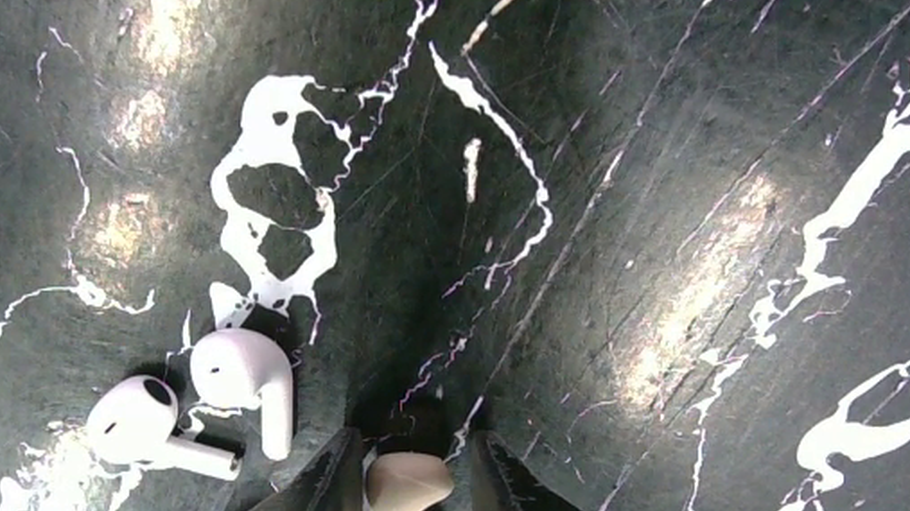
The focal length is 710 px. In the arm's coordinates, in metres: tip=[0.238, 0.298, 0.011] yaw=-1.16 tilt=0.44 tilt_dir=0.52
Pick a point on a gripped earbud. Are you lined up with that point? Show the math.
Gripped earbud: pixel (406, 485)
Going straight down, the gripper lands at: (411, 445)
Error right in the image ≈ -0.001 m
Error up in the image ≈ -0.006 m
Image right, in the arm's axes = (cos(yaw), sin(yaw)) = (cos(-1.16), sin(-1.16)) = (0.399, -0.917)
Image up, in the arm's axes = (-sin(yaw), cos(yaw)) = (0.917, 0.399)
Move = error right × image right + error up × image up = -0.001 × (0.399, -0.917) + (-0.006) × (0.917, 0.399) = (-0.006, -0.001) m
Target = tip + move = (0.238, 0.298) + (-0.006, -0.001) = (0.232, 0.297) m
Length of the move = √((-0.006)² + (-0.001)²) = 0.006 m
Lined up (within 0.02 m)? 0.006 < 0.02, so yes
